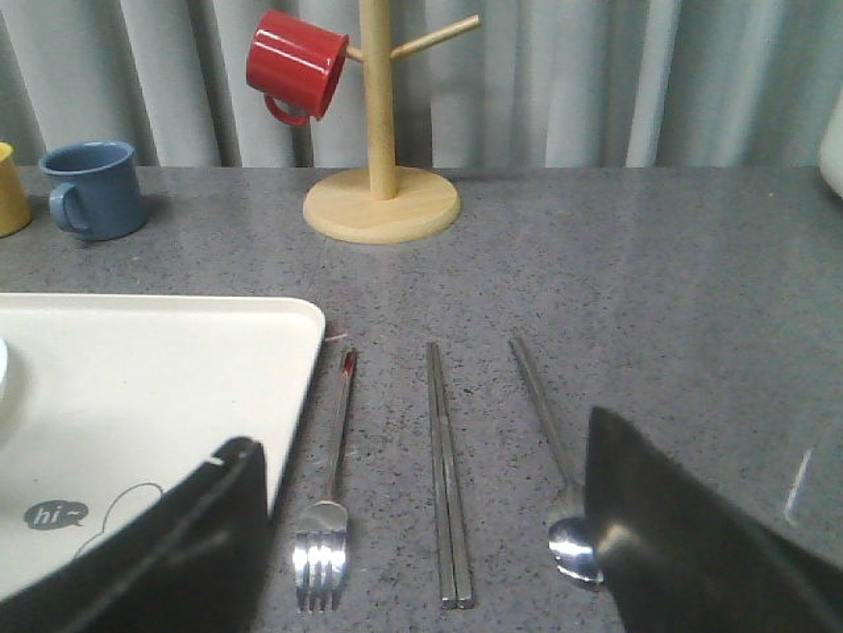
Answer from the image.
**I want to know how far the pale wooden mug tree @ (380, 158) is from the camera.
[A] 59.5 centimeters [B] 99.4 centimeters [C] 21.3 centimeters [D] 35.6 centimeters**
A

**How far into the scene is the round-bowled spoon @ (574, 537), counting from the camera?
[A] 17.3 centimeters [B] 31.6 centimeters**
B

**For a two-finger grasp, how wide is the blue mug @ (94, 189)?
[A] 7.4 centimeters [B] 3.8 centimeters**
A

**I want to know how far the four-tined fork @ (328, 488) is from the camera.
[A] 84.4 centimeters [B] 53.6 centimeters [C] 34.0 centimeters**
C

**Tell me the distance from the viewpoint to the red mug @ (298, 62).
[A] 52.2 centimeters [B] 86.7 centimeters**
A

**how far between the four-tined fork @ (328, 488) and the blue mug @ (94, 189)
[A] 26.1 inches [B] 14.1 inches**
B

